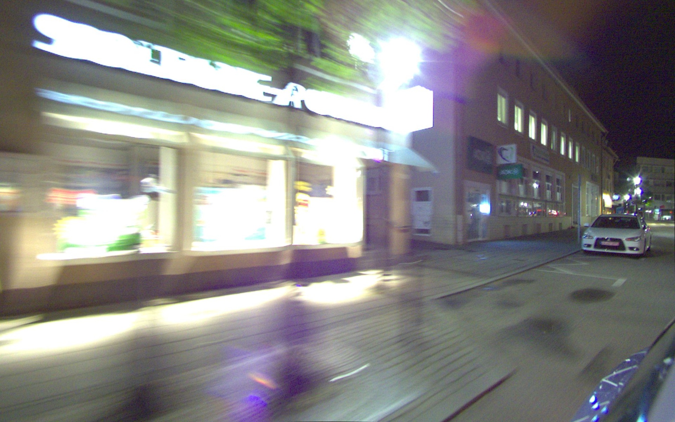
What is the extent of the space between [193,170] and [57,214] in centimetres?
363

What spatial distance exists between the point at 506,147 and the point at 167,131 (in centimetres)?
1651

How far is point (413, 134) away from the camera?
16.3 metres

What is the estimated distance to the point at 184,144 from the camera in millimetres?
5866

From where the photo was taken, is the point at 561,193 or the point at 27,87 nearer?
the point at 27,87

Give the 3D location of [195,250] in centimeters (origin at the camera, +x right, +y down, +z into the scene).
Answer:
(-240, 72, 611)

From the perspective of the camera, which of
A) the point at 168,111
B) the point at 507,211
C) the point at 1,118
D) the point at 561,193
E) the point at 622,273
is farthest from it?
the point at 561,193

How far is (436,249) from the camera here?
12564 mm

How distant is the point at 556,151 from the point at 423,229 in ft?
49.3

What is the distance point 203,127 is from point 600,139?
156 feet

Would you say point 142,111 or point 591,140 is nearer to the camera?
point 142,111

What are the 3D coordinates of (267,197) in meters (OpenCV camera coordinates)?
(-1.36, -0.19, 7.28)

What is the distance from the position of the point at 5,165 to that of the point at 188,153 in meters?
2.39

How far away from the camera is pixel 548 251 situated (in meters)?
12.5

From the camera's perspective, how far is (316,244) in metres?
7.37

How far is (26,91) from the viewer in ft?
15.8

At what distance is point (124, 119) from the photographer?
5156 millimetres

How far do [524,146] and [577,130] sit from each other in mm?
14491

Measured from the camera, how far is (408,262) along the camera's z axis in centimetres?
951

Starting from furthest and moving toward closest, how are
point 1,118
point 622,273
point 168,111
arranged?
point 622,273 → point 168,111 → point 1,118

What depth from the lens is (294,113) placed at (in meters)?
2.91

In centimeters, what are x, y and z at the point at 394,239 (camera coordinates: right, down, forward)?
(171, 87, 968)

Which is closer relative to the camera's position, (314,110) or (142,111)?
(314,110)
